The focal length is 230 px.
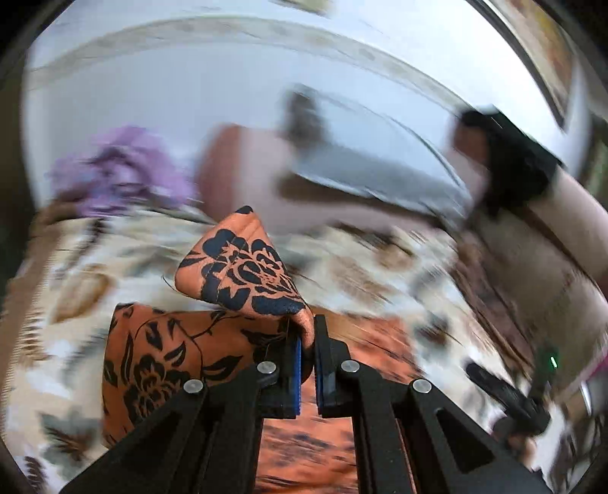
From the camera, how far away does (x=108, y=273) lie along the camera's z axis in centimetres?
33.4

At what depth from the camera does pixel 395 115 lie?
71.9 centimetres

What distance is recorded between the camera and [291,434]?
0.25 metres

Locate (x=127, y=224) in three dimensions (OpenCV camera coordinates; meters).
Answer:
(-0.399, -0.085, 0.415)

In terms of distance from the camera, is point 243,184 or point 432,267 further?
point 432,267

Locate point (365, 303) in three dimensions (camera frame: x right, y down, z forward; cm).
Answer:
(13.3, 8.9, 48.0)

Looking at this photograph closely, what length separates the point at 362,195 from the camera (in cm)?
58.5

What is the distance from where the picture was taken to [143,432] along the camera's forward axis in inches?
1.65

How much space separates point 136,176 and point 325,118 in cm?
45.4

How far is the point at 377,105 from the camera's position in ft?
2.25

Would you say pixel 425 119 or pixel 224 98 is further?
pixel 425 119

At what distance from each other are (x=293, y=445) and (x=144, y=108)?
93.7 centimetres

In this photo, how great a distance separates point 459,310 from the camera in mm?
525

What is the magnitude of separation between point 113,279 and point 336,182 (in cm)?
51.8

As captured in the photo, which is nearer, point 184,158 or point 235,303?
point 235,303

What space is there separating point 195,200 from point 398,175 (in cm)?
51.3

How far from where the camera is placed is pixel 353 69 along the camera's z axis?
58.1 cm
